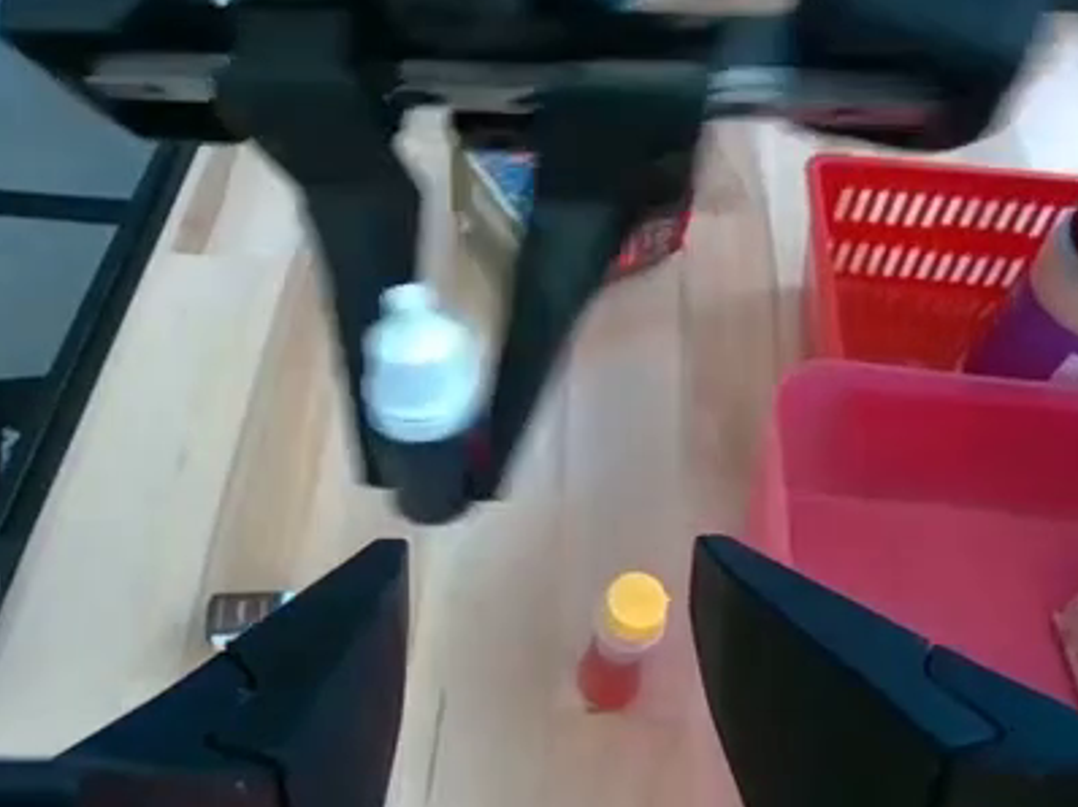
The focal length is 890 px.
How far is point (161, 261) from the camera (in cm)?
38.7
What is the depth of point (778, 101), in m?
0.160
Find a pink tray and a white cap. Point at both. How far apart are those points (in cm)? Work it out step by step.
Pink tray: at (962, 491), depth ≈ 30.7 cm
White cap: at (421, 345), depth ≈ 13.8 cm
Gap in the image plane ≈ 18.0 cm
Depth gap = 30.7 - 13.8 = 16.9 cm
Total distance = √(gap in the image plane² + depth gap²) = √(18.0² + 16.9²) = 24.7 cm
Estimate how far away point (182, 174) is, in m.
0.419
